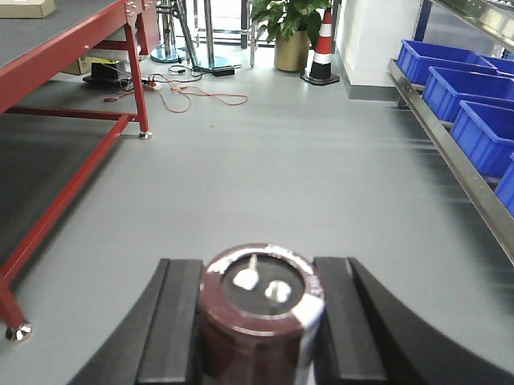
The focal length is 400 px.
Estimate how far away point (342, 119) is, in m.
2.650
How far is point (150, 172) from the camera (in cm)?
203.8
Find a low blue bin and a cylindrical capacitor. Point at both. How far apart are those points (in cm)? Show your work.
Low blue bin: pixel (483, 131), depth ≈ 150.8 cm
Cylindrical capacitor: pixel (263, 300), depth ≈ 9.3 cm
Gap in the image plane ≈ 87.4 cm
Depth gap = 150.8 - 9.3 = 141.5 cm
Distance = √(gap in the image plane² + depth gap²) = √(87.4² + 141.5²) = 166.3 cm
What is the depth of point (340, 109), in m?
2.770
